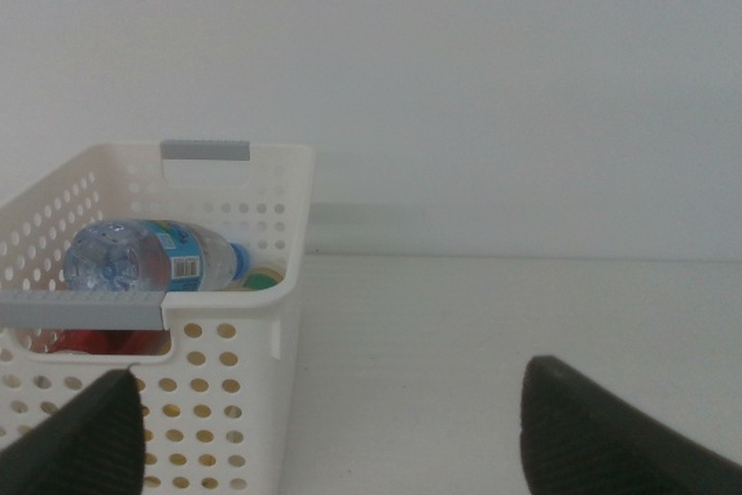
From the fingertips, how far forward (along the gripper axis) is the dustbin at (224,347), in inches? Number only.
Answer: 5.3
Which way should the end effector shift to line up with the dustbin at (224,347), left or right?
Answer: left
